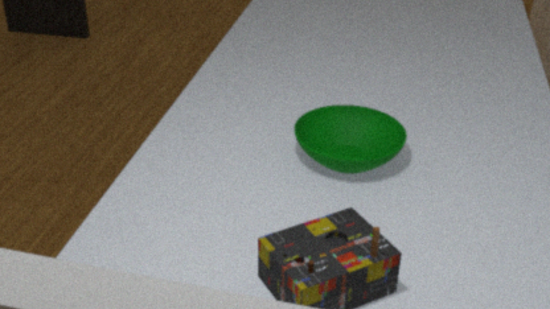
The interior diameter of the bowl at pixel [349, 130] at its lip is 0.17 m.
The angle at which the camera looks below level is 32°.
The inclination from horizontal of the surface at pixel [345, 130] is 43°.
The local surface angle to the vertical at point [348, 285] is 0°.
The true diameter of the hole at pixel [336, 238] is 0.03 m.
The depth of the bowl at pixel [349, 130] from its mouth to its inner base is 0.05 m.
